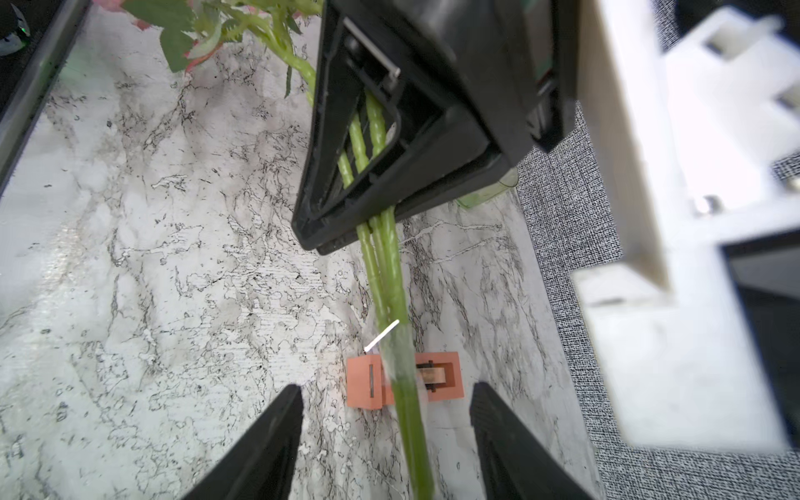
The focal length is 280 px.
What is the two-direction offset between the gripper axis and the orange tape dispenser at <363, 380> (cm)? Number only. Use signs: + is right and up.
(-2.8, -14.2)
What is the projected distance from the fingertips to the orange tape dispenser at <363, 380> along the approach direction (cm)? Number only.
12.3
